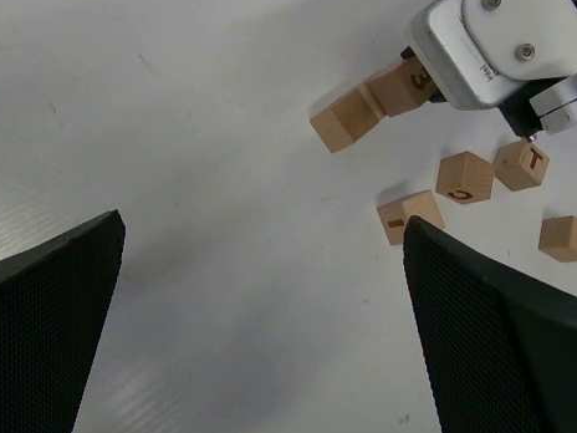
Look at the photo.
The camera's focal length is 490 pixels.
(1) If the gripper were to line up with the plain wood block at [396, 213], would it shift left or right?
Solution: right
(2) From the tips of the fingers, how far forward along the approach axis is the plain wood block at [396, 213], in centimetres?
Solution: 11.3
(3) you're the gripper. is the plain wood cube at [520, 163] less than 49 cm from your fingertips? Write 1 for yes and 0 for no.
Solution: 1
